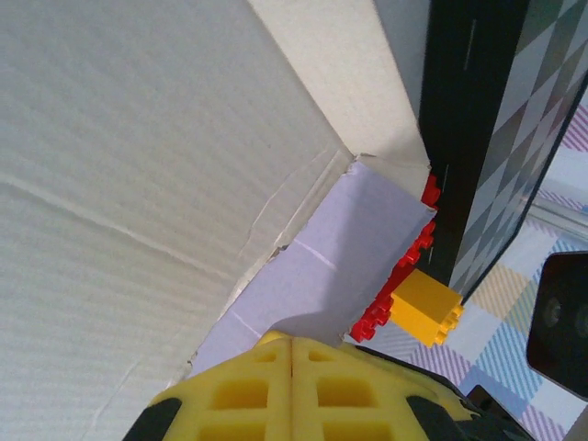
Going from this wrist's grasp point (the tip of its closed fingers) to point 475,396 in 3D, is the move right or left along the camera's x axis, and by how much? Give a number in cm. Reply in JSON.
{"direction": "right", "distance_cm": 7.4}

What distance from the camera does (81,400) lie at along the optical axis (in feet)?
0.41

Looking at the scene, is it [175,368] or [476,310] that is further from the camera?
[476,310]

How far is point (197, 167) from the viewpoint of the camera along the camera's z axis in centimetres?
11.4

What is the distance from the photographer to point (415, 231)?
0.360 feet

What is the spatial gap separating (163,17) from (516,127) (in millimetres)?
197

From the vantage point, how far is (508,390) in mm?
552

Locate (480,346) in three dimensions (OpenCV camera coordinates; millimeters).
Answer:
(317, 206, 589)

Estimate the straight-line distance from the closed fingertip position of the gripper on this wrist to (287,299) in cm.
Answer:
2.5

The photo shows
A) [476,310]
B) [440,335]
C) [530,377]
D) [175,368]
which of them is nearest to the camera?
[175,368]

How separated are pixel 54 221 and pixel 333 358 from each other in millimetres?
76

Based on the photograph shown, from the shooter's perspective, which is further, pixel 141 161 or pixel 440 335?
pixel 440 335

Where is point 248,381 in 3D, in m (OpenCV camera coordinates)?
(-0.008, 0.031, 0.070)

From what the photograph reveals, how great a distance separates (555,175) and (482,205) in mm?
451

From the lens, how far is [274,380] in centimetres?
6.9

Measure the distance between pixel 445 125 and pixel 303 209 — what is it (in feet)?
0.31

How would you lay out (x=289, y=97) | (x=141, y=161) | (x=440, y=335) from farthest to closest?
(x=440, y=335), (x=289, y=97), (x=141, y=161)

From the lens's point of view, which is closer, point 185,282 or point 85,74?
point 85,74

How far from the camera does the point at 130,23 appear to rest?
0.268ft

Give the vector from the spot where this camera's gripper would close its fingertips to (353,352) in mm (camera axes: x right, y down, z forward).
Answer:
(21, 9, 29)

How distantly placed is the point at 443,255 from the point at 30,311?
0.24 meters

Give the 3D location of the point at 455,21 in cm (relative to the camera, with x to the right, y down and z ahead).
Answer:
(7.2, -8.7, 15.5)

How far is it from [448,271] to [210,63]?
23.5cm

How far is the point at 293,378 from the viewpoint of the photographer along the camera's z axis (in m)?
0.07

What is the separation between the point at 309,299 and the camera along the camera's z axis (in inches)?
4.47

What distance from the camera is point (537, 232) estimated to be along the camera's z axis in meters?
0.63

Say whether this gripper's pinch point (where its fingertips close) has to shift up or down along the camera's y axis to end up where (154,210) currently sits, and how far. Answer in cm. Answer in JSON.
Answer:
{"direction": "up", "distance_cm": 3.8}
